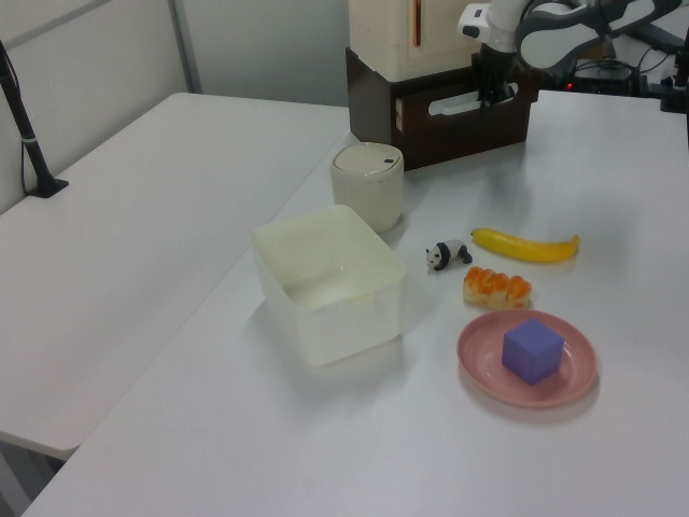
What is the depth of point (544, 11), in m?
1.04
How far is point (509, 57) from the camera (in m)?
1.22
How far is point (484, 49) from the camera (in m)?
1.23
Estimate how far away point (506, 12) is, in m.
1.13
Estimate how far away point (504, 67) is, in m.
1.24
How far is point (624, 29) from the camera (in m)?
0.98
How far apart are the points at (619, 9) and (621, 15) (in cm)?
1.0
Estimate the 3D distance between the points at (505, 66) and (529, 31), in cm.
18.8
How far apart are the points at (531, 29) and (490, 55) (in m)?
0.18
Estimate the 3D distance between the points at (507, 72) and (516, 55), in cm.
4.0
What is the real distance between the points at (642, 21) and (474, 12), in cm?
33.1
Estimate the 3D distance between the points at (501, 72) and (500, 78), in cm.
1.7
